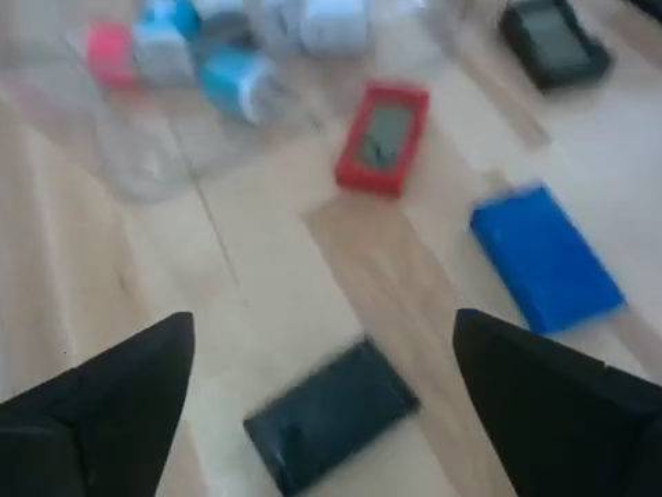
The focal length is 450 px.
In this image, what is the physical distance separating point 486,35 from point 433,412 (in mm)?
246

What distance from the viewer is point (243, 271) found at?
23.4cm

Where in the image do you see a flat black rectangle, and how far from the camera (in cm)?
(331, 416), 18.1 cm

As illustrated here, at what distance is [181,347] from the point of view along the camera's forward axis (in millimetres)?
92

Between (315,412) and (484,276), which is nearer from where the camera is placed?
(315,412)

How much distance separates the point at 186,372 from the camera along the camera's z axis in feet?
0.317

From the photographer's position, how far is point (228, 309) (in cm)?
22.4

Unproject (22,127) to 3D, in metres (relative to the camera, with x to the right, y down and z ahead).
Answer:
(-0.228, -0.090, 0.310)

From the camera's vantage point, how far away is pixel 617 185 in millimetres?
240

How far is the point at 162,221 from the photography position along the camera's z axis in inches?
10.04

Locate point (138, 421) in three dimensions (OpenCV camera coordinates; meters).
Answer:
(-0.033, 0.029, 0.073)

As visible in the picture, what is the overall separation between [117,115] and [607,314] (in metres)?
0.316

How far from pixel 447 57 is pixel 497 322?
24.7 centimetres

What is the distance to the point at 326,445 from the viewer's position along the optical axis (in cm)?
17.5

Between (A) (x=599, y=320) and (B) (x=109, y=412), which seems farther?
(A) (x=599, y=320)

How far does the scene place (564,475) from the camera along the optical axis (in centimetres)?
7.5

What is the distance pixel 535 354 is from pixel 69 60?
1.313 feet

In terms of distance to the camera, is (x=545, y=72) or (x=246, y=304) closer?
(x=246, y=304)
